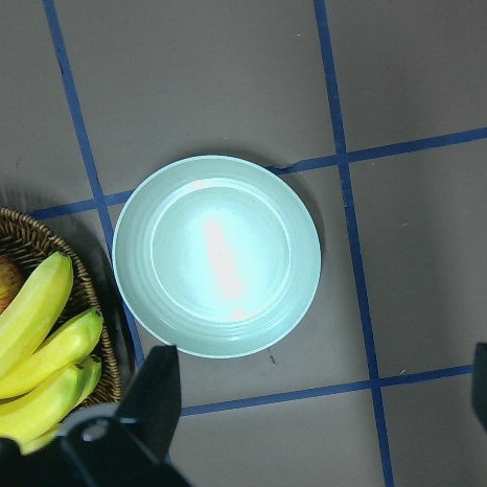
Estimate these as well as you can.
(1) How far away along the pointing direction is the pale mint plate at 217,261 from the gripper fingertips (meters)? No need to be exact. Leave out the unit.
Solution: 0.31
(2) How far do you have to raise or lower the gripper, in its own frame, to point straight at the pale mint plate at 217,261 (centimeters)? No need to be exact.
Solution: 5 down
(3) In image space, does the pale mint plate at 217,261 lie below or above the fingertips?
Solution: above
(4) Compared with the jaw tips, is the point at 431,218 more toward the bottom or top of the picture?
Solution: top
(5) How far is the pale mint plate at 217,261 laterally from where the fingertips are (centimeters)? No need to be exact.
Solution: 9 left
